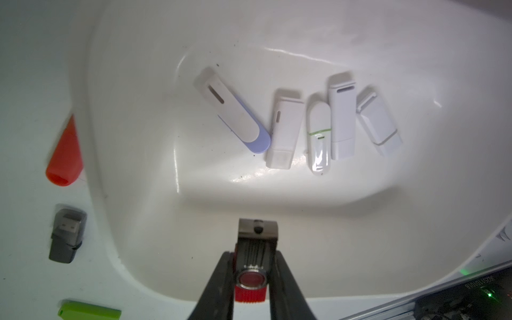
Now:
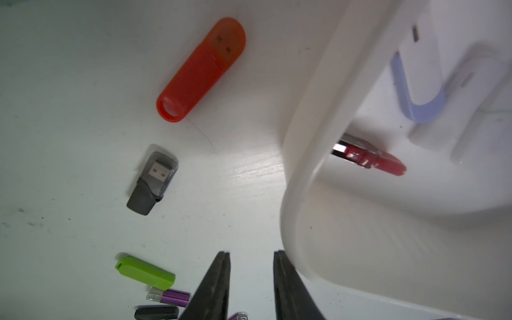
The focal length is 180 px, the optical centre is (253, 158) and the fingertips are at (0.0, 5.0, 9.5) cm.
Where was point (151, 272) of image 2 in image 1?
[94, 312]
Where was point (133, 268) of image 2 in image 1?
[75, 312]
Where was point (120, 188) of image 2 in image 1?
[43, 243]
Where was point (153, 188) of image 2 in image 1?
[67, 239]
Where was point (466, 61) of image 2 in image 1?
[275, 103]
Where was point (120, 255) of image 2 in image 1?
[61, 302]
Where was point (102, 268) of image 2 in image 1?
[45, 316]
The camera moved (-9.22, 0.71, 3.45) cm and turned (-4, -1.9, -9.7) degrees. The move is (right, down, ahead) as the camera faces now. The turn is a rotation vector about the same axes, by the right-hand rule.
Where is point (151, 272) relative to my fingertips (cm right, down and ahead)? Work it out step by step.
Same point in image 1: (94, 312)
Lens distortion: small
With the camera's turn undone = (94, 312) rotated by (4, 1.9, 9.7) degrees = (91, 262)
Parallax in x = 91 - 151 = -60 px
Pixels from centre = 91 - 253 = -162 px
Depth = (focal length * move right - pixels from centre * move ahead) / parallax = (180 * (-9.22) - (-162) * 3.45) / (-60) = (-1659.6 - (-558.9)) / (-60) = -1100.7 / (-60) = 18.3 cm
Right of the camera ~ -10.4 cm
Down from the camera ~ 10.9 cm
Offset = (right, down, depth) - fingertips = (-10.4, 10.9, 18.3) - (0.0, 5.0, 9.5) = (-10.4, 5.9, 8.8) cm
Between the fingers? no
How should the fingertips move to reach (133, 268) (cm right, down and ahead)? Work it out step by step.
Same point in image 1: (75, 312)
Lens distortion: small
With the camera's turn undone = (75, 312) rotated by (4, 1.9, 9.7) degrees = (74, 259)
Parallax in x = 74 - 133 = -59 px
Pixels from centre = 74 - 253 = -179 px
Depth = (focal length * move right - pixels from centre * move ahead) / parallax = (180 * (-9.22) - (-179) * 3.45) / (-59) = (-1659.6 - (-617.55)) / (-59) = -1042.05 / (-59) = 17.7 cm
Right of the camera ~ -11.9 cm
Down from the camera ~ 10.2 cm
Offset = (right, down, depth) - fingertips = (-11.9, 10.2, 17.7) - (0.0, 5.0, 9.5) = (-11.9, 5.2, 8.2) cm
Between the fingers? no
